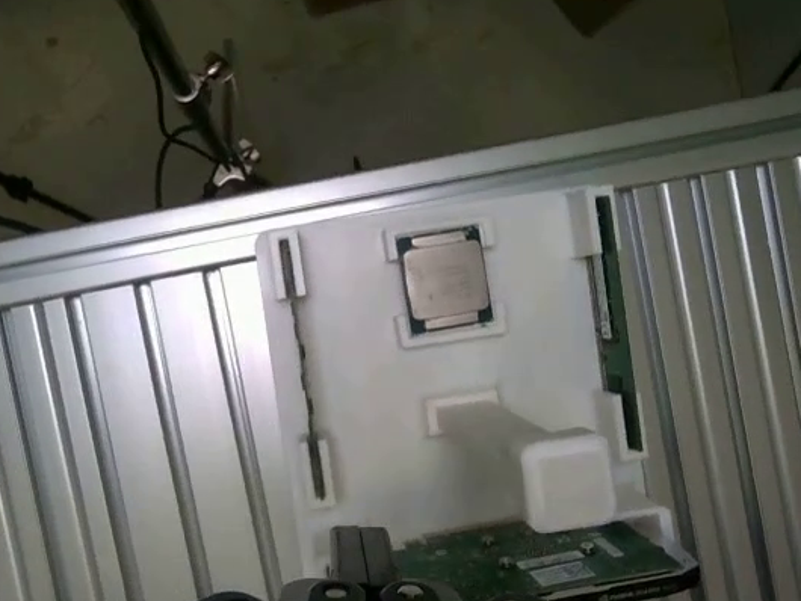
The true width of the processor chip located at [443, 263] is 1.7 in.
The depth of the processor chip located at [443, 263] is 12.4 in.
